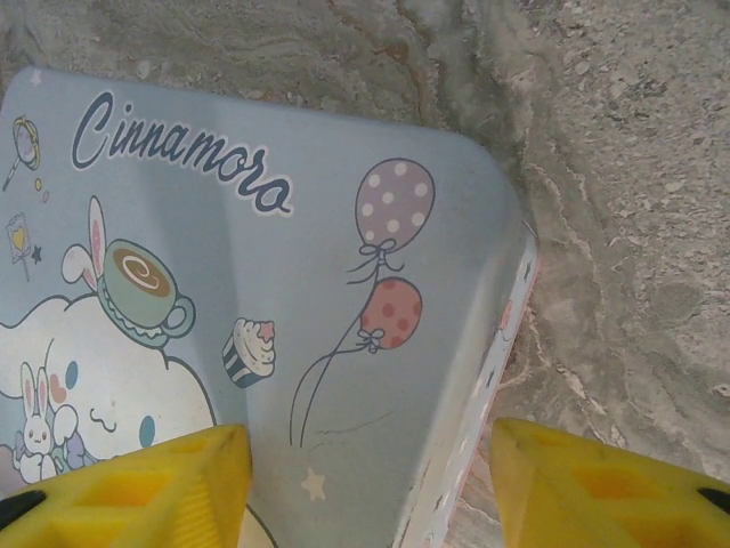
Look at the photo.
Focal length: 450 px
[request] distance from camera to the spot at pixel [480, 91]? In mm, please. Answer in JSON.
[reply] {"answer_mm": 151}
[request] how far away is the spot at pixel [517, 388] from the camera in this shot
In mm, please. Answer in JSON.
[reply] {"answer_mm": 139}
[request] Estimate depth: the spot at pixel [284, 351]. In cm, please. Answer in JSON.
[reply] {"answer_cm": 9.2}
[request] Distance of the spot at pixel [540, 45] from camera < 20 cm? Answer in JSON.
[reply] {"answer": true}
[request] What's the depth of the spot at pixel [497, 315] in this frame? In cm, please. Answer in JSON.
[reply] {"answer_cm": 8.2}
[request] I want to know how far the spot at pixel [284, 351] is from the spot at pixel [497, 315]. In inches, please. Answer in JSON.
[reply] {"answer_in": 1.7}
